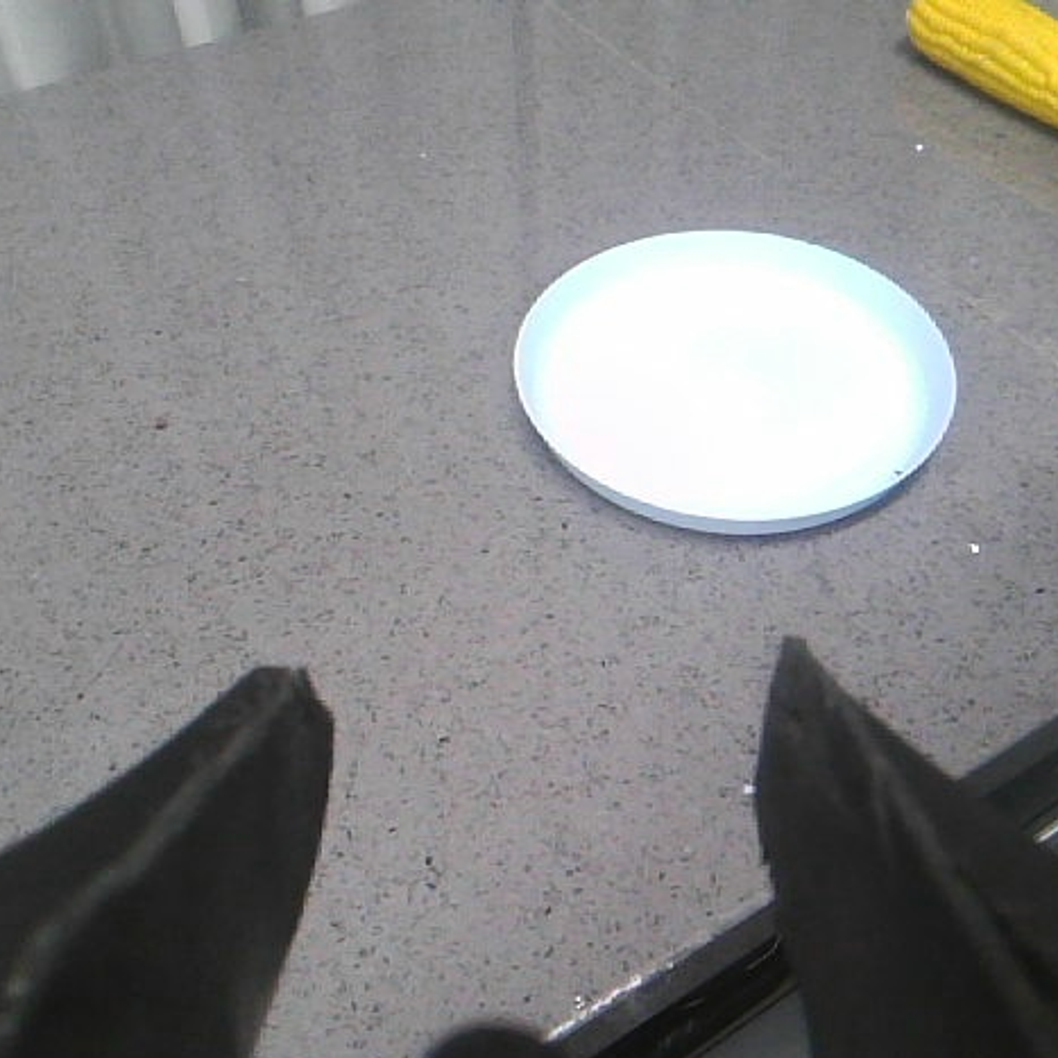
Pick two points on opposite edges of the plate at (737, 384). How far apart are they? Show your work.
Real size: about 17.9 cm
Opposite edges: (517, 382), (954, 382)
Size in the image = 954 - 517 = 437 px
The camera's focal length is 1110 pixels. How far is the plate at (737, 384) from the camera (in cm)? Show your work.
Depth = focal length * real size / size in the image = 1110 * 17.9 / 437 = 45.5 cm
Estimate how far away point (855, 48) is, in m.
0.687
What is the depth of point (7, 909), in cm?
7.2
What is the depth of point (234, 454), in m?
0.463
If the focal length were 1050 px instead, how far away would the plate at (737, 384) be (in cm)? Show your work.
Depth = focal length * real size / size in the image = 1050 * 17.9 / 437 = 43.0 cm
